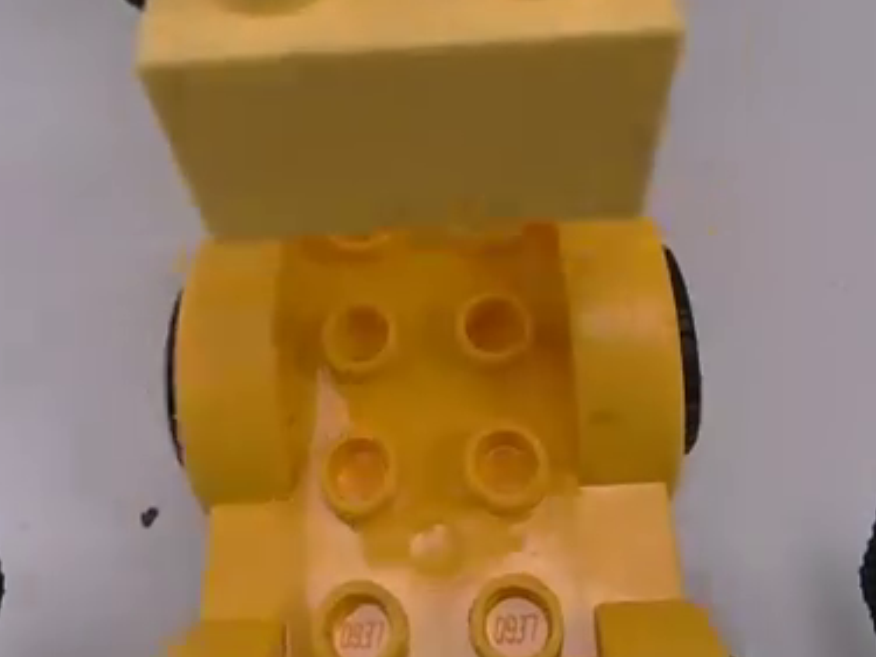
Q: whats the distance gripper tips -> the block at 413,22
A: 6.2 centimeters
